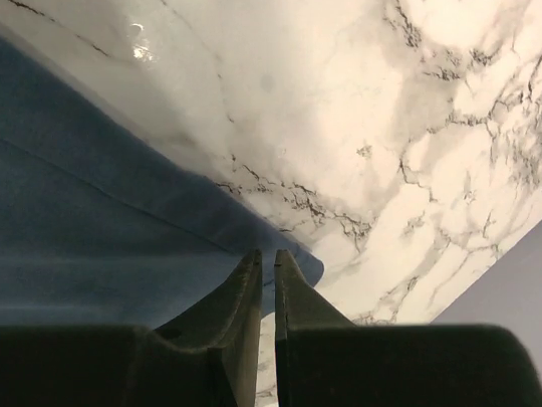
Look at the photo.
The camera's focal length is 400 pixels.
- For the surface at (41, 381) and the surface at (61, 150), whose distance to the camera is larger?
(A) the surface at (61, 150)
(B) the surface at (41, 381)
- (A) the surface at (61, 150)
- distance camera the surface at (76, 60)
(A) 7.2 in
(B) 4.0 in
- (B) 4.0 in
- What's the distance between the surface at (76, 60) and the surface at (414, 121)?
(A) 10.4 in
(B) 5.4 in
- (B) 5.4 in
